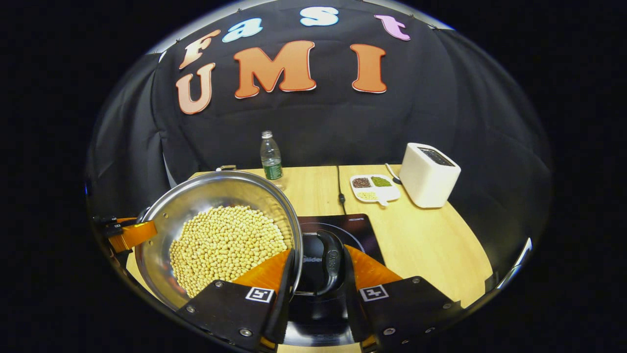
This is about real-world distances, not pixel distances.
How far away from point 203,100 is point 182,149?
0.384 metres

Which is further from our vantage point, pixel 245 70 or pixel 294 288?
pixel 245 70

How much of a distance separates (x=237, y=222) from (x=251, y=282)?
0.157m

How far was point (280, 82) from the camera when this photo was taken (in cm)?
57.2

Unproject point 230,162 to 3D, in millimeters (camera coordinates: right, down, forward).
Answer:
(-486, -115, 822)

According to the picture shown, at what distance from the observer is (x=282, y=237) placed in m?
0.195

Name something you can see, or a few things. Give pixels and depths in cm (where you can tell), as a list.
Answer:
- water bottle (270,156)
- black cable (339,186)
- pot (196,201): 21.5 cm
- black induction cooktop (350,226): 34.0 cm
- white box appliance (430,175): 36.4 cm

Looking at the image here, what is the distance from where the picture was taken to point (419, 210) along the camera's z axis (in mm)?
425

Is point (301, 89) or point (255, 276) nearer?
point (255, 276)

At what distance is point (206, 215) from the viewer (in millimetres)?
219

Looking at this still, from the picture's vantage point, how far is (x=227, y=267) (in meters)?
0.148

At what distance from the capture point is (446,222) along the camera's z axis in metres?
0.355

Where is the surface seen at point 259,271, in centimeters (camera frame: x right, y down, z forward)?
(-4.0, 7.5, 9.2)

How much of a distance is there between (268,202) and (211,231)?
11.2 centimetres

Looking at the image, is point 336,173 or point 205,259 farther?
point 336,173

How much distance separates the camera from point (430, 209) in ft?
1.375

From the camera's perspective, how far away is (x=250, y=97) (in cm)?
60.1

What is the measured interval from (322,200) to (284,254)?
392 millimetres
